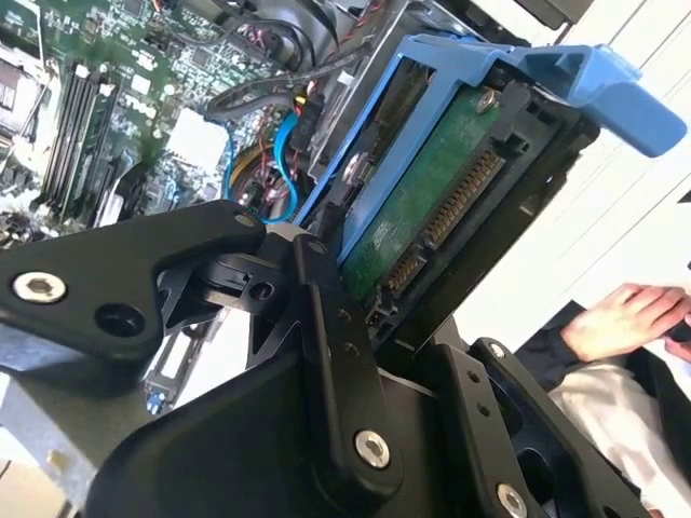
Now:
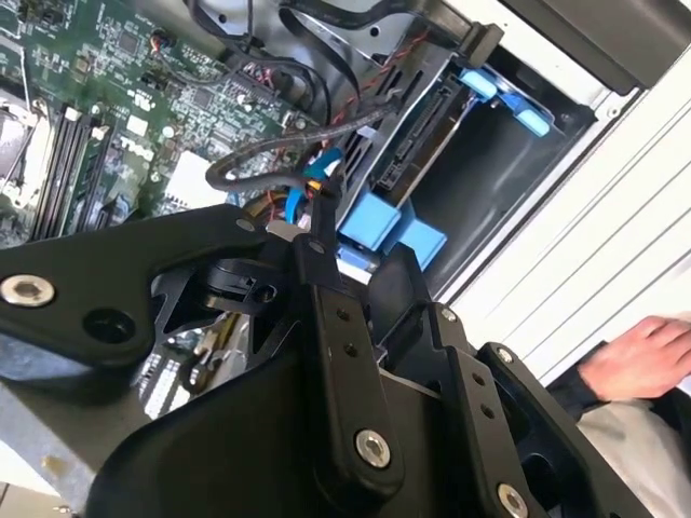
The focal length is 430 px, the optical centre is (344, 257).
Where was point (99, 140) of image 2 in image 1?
[106, 97]
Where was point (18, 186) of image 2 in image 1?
[31, 142]
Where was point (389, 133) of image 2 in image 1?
[362, 74]
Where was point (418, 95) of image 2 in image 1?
[384, 35]
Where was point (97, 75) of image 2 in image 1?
[104, 36]
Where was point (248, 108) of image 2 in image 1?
[242, 67]
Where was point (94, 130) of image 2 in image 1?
[102, 86]
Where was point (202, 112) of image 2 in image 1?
[200, 72]
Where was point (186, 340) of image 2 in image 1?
hidden
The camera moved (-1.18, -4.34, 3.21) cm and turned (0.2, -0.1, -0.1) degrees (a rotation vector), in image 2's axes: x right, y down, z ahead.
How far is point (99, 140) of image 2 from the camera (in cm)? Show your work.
Same point in image 1: (106, 97)
Lens distortion: small
Corrected for the turn = (106, 97) rotated by (-0.2, 0.1, 0.1) degrees = (108, 98)
Shift in y = 98 - 140 = -42 px
Pixels from centre = 98 - 257 = -159 px
Depth = (focal length × move down - pixels from centre × move ahead) / shift = (430 × (-4.34) - (-159) × 3.21) / (-42) = (-1866.2 - (-510.39)) / (-42) = -1355.81 / (-42) = 32.3 cm
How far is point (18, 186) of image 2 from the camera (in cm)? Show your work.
Same point in image 1: (31, 142)
Lens distortion: small
Corrected for the turn = (31, 142) rotated by (-0.2, 0.1, 0.1) degrees = (33, 143)
Shift in y = 143 - 186 = -43 px
Pixels from centre = 143 - 257 = -114 px
Depth = (focal length × move down - pixels from centre × move ahead) / shift = (430 × (-4.34) - (-114) × 3.21) / (-43) = (-1866.2 - (-365.94)) / (-43) = -1500.26 / (-43) = 34.9 cm
